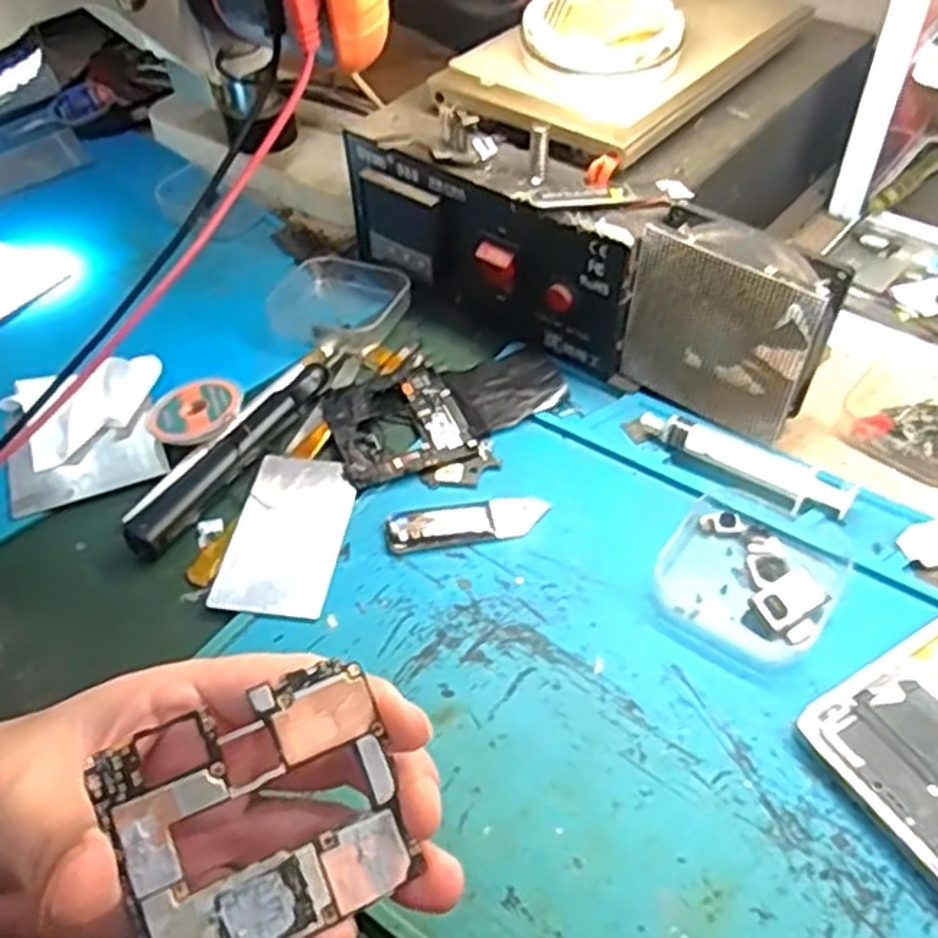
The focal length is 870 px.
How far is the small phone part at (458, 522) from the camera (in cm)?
36.3
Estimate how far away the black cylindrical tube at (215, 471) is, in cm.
39.0
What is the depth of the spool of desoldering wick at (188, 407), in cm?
40.5
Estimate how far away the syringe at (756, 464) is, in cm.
37.3
